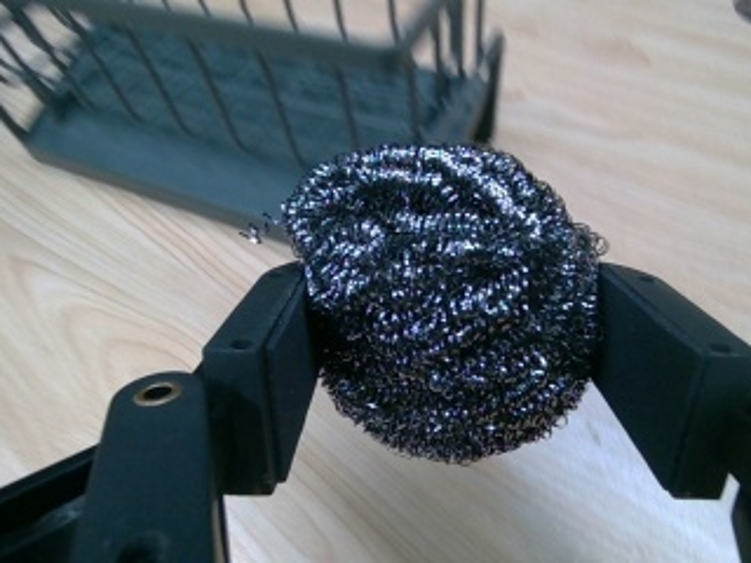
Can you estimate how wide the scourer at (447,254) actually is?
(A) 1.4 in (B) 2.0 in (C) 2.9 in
(B)
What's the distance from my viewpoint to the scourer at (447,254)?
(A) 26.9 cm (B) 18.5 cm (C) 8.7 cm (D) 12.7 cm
(C)
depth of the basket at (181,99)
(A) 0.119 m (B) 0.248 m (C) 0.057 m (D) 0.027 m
(B)
